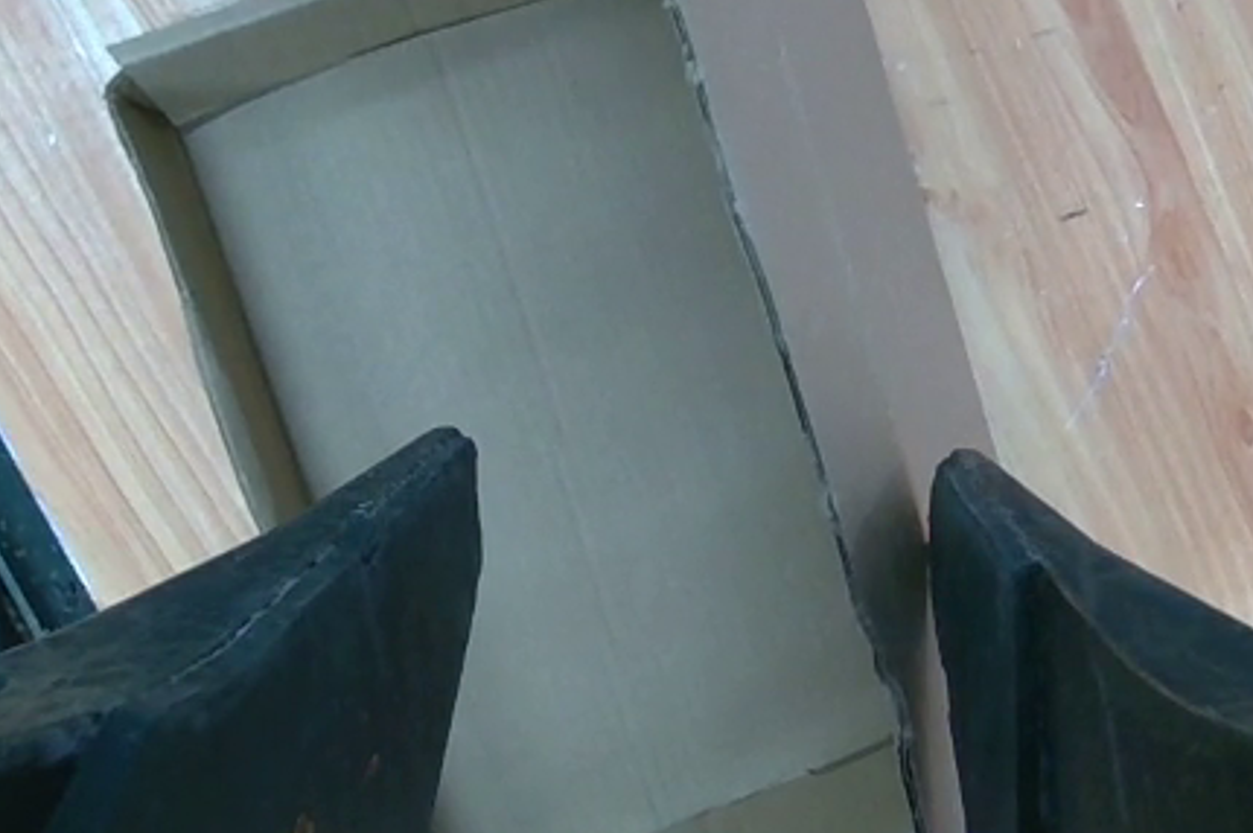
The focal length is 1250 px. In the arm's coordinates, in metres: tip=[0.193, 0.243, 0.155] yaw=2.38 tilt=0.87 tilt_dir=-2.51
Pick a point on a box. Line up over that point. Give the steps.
Box: at (520, 155)
Where the gripper would land: (612, 373)
Error right in the picture ≈ -0.021 m
Error up in the picture ≈ 0.049 m
Picture right, in the arm's axes = (cos(yaw), sin(yaw)) = (cos(2.38), sin(2.38)) = (-0.724, 0.690)
Picture up, in the arm's axes = (-sin(yaw), cos(yaw)) = (-0.690, -0.724)
Move = error right × picture right + error up × picture up = -0.021 × (-0.724, 0.690) + 0.049 × (-0.690, -0.724) = (-0.019, -0.050) m
Goal = tip + move = (0.193, 0.243) + (-0.019, -0.050) = (0.174, 0.193) m
Length of the move = √((-0.019)² + (-0.050)²) = 0.053 m
Lined up before moving (within 0.02 m)? 0.053 ≥ 0.02, so no
